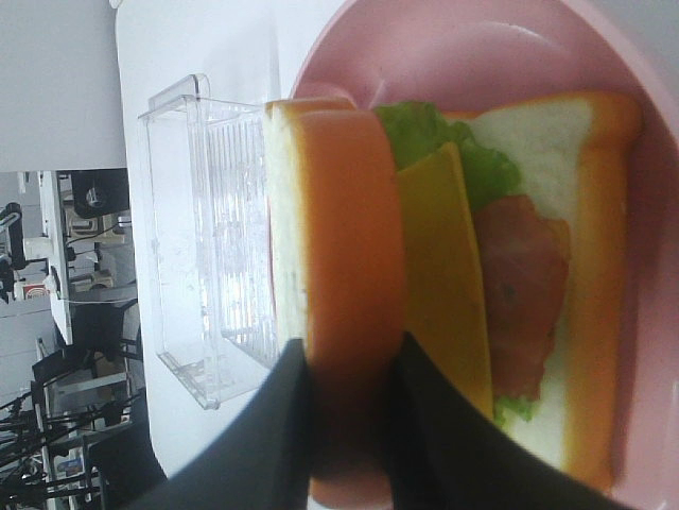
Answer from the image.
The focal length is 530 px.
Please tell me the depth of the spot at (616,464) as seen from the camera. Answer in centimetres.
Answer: 14 cm
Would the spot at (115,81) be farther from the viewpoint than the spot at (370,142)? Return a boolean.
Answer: true
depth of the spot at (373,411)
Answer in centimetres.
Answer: 10 cm
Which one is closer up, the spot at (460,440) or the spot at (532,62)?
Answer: the spot at (460,440)
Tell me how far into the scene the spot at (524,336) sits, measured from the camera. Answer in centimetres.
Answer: 13 cm
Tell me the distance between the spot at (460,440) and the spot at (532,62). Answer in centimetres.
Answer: 11 cm
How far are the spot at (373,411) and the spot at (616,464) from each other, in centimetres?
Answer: 8 cm
